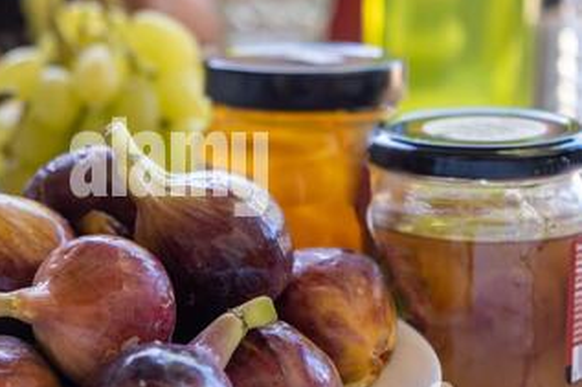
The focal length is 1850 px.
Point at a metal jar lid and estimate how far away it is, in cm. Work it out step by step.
Location: (305, 77)
Opposite edges: (208, 77), (402, 79)
Span in pixels = sqrt((402 - 208)^2 + (79 - 77)^2) = 194 px
Real span ≈ 6.2 cm
Depth = focal length * real span / span in pixels = 1850 * 6.2 / 194 = 59.1 cm
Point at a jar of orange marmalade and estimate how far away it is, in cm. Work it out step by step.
Location: (305, 129)
Opposite edges: (276, 44), (344, 246)
Span in pixels = sqrt((344 - 276)^2 + (246 - 44)^2) = 213 px
Real span ≈ 6.9 cm
Depth = focal length * real span / span in pixels = 1850 * 6.9 / 213 = 59.9 cm
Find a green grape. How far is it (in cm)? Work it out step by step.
Location: (162, 43)
Opposite edges: (129, 22), (199, 65)
Span in pixels = sqrt((199 - 129)^2 + (65 - 22)^2) = 82 px
Real span ≈ 3.4 cm
Depth = focal length * real span / span in pixels = 1850 * 3.4 / 82 = 76.7 cm
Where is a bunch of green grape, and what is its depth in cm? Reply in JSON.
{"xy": [85, 88], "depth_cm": 72.5}
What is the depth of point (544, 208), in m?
0.541
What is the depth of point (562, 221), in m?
0.539
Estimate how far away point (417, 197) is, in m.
0.551
